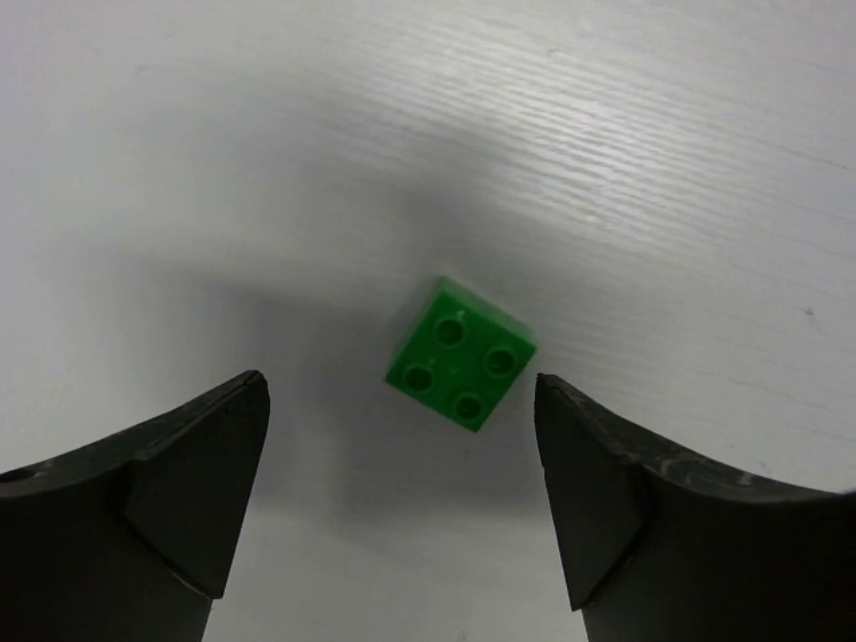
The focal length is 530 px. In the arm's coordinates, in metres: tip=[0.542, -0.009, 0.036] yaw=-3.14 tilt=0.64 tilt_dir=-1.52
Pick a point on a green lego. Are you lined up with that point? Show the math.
Green lego: pixel (464, 351)
Going straight down, the gripper lands at: (399, 385)
Gap right in the image ≈ 0.018 m
Gap up in the image ≈ 0.011 m
Image right, in the arm's axes = (cos(yaw), sin(yaw)) = (cos(-3.14), sin(-3.14)) = (-1.000, -0.002)
Image up, in the arm's axes = (-sin(yaw), cos(yaw)) = (0.002, -1.000)
Move = gap right × image right + gap up × image up = 0.018 × (-1.000, -0.002) + 0.011 × (0.002, -1.000) = (-0.018, -0.011) m
New position = tip + move = (0.542, -0.009) + (-0.018, -0.011) = (0.524, -0.020) m
Distance to move = √((-0.018)² + (-0.011)²) = 0.021 m
Lined up (within 0.02 m)? 0.021 ≥ 0.02, so no
